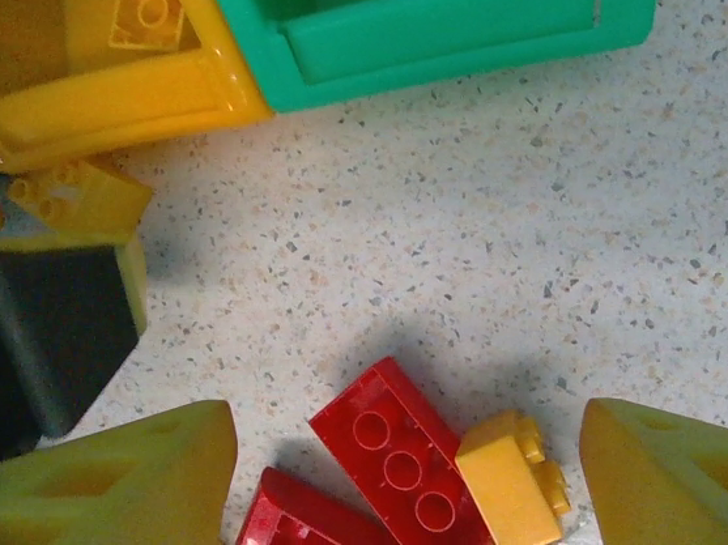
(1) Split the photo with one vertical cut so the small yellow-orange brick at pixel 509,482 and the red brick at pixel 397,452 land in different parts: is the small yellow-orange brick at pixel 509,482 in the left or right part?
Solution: right
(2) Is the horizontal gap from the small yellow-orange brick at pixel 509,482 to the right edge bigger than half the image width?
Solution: no
